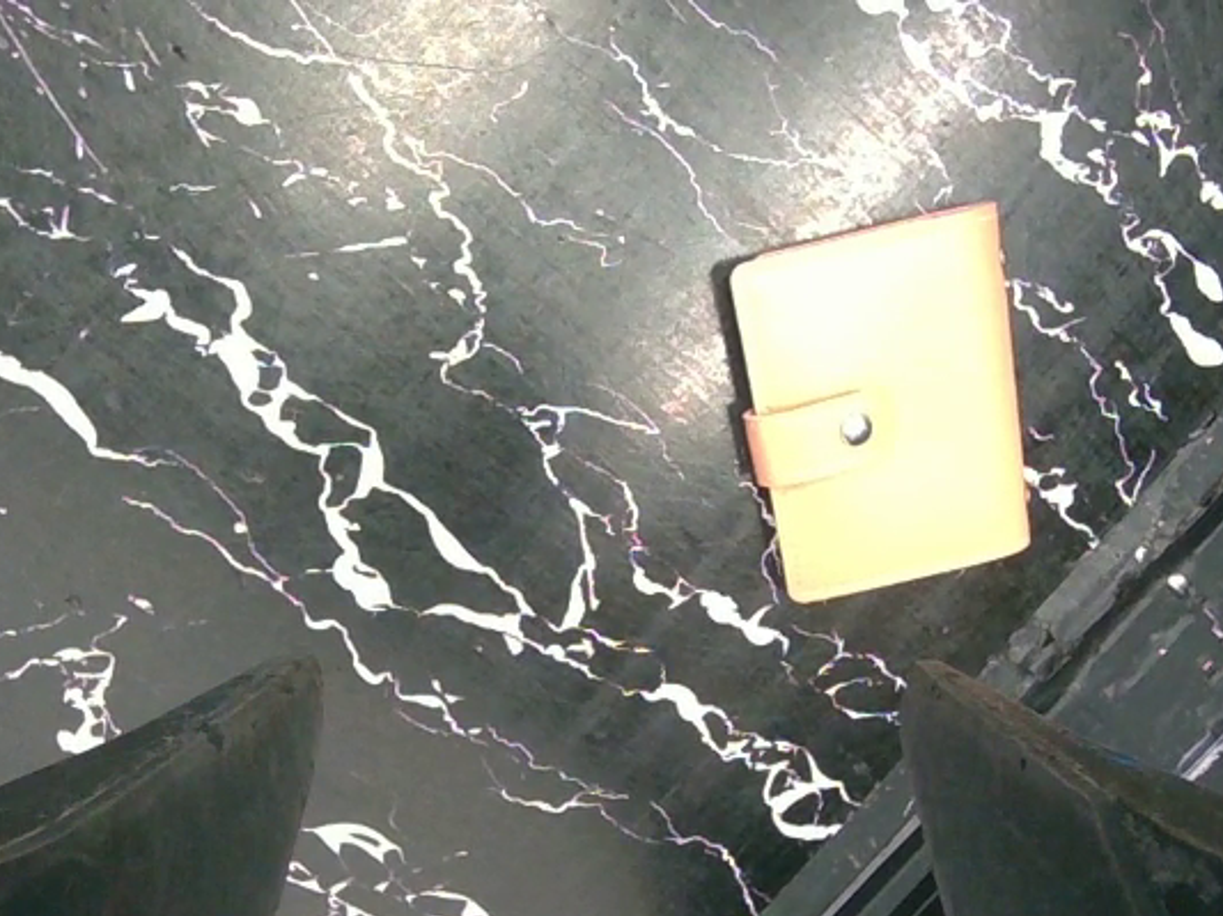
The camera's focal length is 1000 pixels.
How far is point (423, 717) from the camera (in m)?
0.31
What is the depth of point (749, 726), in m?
0.33
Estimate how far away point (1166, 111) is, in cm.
29.1
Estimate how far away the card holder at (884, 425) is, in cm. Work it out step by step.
True size ≈ 10.4 cm
Edge pixels: (860, 231), (903, 580)
Size in the image = √((903 - 860)² + (580 - 231)²) = 352 px
Distance = focal length · true size / size in the image = 1000 · 10.4 / 352 = 29.5 cm
